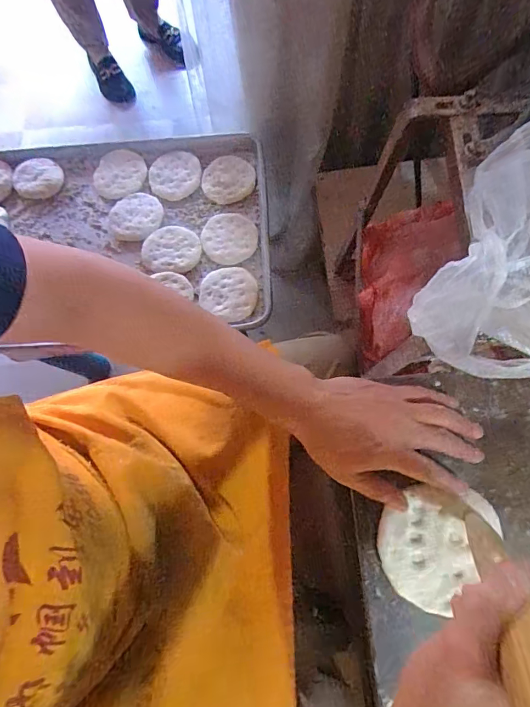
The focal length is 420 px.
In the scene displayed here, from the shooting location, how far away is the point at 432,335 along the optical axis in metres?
0.299

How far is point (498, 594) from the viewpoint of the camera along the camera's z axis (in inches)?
8.62

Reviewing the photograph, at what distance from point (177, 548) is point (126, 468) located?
10.3 cm

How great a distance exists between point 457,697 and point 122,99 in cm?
205.8

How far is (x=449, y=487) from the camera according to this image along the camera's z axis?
37.2 cm

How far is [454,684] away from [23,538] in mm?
276

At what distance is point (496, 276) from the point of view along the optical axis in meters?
0.235

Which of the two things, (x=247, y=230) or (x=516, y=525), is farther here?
(x=247, y=230)

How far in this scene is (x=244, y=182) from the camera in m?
0.807

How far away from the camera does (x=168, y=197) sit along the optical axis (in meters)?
0.849

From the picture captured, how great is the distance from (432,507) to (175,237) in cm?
64.3

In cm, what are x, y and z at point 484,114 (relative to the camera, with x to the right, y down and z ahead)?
(23.3, -25.3, 41.8)

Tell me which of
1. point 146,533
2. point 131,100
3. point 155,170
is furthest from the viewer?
point 131,100

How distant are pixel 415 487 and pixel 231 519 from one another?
0.241 m

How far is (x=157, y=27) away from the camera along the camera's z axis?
63.99 inches

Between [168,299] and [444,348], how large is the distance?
0.222 meters

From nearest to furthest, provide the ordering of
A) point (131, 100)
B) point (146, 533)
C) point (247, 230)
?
point (146, 533)
point (247, 230)
point (131, 100)

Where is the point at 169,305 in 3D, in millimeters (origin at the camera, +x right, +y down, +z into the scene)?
(-79, -41, 354)

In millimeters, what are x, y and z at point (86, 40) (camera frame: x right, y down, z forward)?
(-654, -1155, 1523)

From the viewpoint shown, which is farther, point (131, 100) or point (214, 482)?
point (131, 100)

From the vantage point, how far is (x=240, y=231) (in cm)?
78.1

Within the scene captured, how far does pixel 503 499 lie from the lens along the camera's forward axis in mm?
382

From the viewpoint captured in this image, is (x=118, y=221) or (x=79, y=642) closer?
(x=79, y=642)
